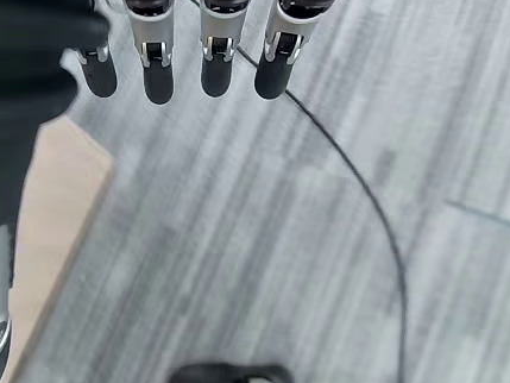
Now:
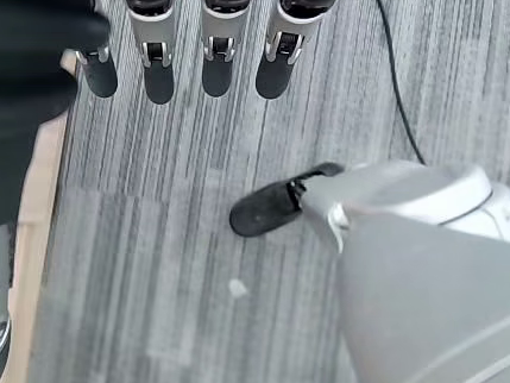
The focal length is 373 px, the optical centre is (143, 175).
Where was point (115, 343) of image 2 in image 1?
out of view
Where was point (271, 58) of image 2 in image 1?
on the gripper
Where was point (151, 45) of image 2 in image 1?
on the gripper
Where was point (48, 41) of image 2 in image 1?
on the gripper
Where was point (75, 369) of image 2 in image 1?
out of view
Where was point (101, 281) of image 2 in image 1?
out of view
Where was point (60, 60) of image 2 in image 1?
on the gripper
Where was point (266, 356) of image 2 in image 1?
out of view
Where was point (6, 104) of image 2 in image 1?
on the gripper
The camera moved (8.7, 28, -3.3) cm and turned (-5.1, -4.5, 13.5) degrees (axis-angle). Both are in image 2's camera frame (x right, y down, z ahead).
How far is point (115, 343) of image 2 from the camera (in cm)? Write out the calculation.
In image 1: out of view, so can't triangulate
Depth: about 63.2 cm
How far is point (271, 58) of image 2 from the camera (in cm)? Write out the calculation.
In image 1: it moves with the camera, so can't triangulate
Depth: about 15.3 cm
